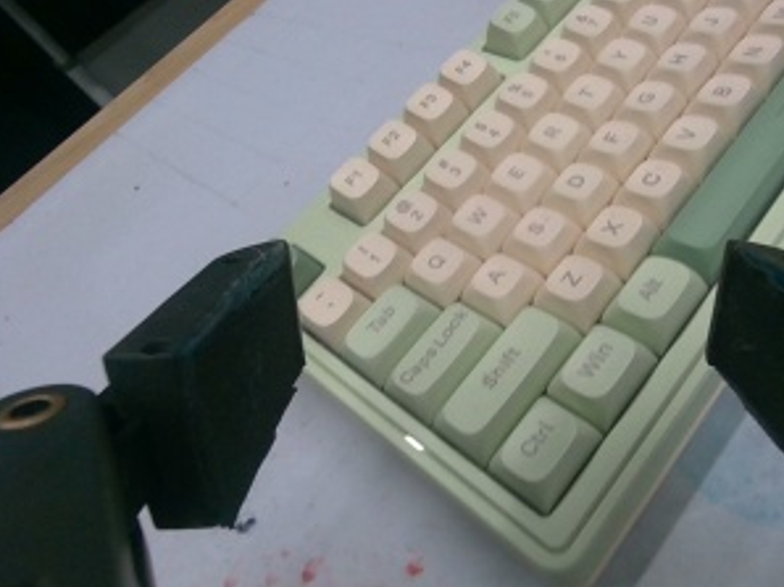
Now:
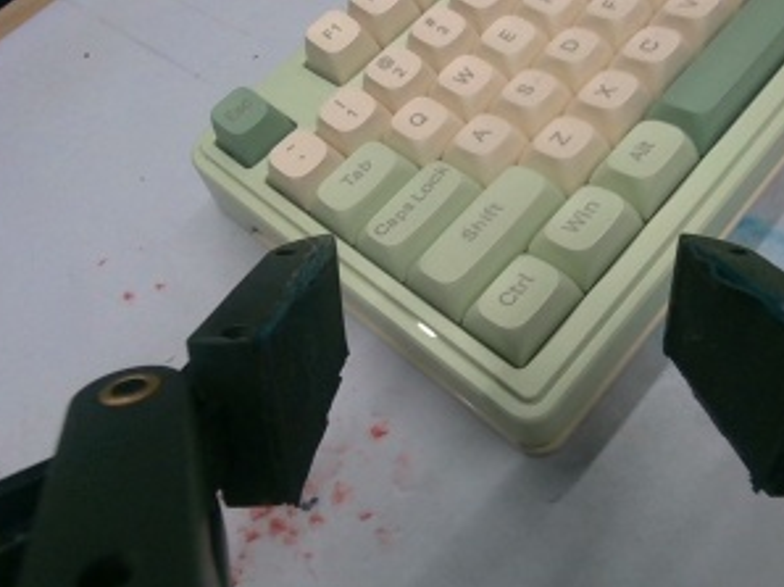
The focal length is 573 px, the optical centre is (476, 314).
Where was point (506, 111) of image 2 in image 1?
[519, 251]
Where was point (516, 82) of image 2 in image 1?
[527, 221]
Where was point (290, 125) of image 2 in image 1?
[319, 268]
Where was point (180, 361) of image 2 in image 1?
hidden
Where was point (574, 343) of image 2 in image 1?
[597, 489]
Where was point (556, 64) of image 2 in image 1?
[563, 201]
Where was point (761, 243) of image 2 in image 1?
hidden
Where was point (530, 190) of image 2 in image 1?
[545, 334]
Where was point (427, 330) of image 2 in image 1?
[454, 476]
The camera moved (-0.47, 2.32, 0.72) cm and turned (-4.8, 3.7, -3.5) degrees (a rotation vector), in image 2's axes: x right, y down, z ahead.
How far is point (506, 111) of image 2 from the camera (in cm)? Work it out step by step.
In image 1: (519, 251)
Lens distortion: small
Corrected for the turn = (519, 251) rotated by (4.8, -3.7, 3.5) degrees = (488, 204)
Disparity in y = 204 - 111 = 93 px
Pixels from centre = 204 - 314 = -110 px
Depth = (focal length * move down - pixels from centre * move ahead) / disparity = (573 * 2.32 - (-110) * 0.72) / 93 = (1329.36 - (-79.2)) / 93 = 1408.56 / 93 = 15.1 cm
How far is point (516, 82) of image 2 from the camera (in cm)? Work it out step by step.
In image 1: (527, 221)
Lens distortion: small
Corrected for the turn = (527, 221) rotated by (4.8, -3.7, 3.5) degrees = (498, 174)
Disparity in y = 174 - 82 = 92 px
Pixels from centre = 174 - 314 = -140 px
Depth = (focal length * move down - pixels from centre * move ahead) / disparity = (573 * 2.32 - (-140) * 0.72) / 92 = (1329.36 - (-100.8)) / 92 = 1430.16 / 92 = 15.5 cm
